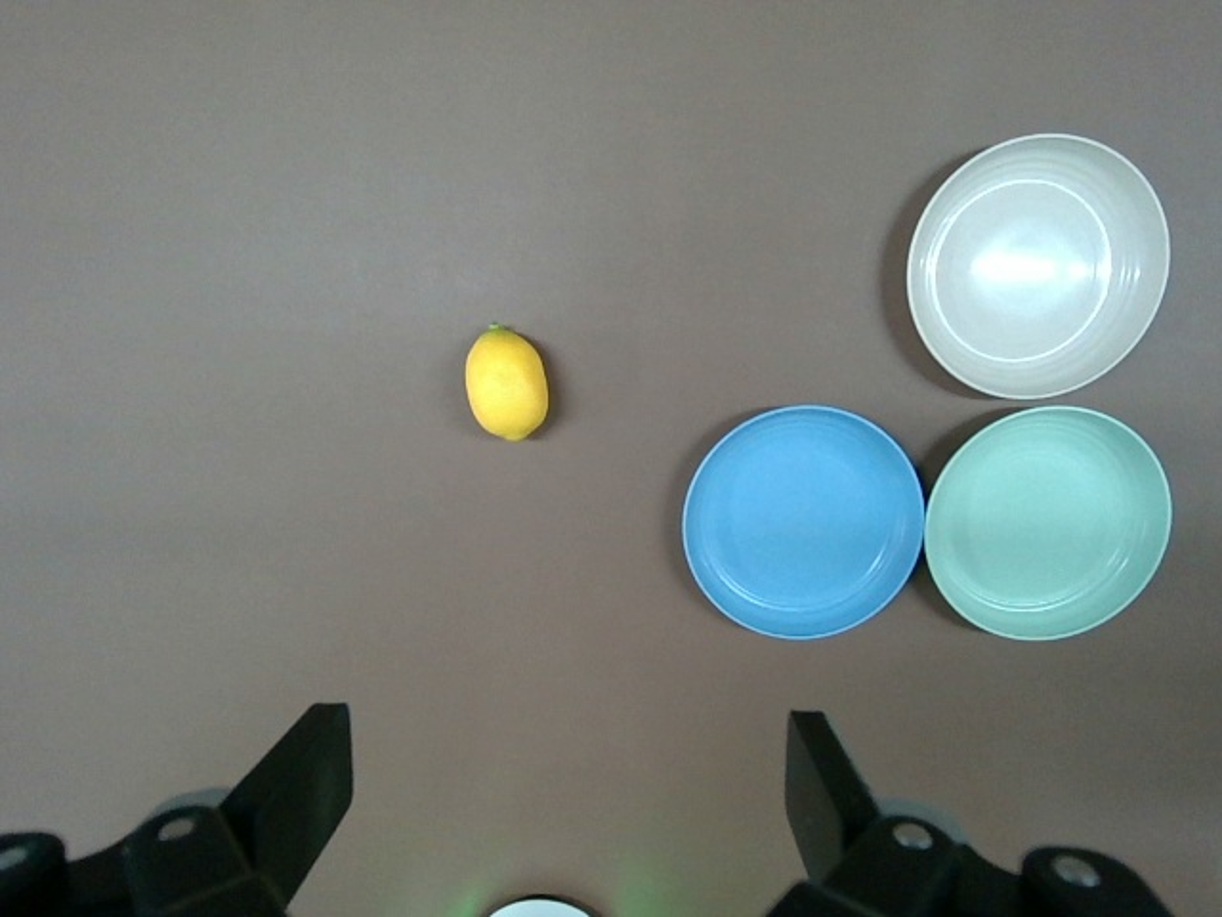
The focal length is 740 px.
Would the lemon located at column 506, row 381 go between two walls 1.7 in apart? No
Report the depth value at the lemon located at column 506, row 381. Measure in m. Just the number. 0.561
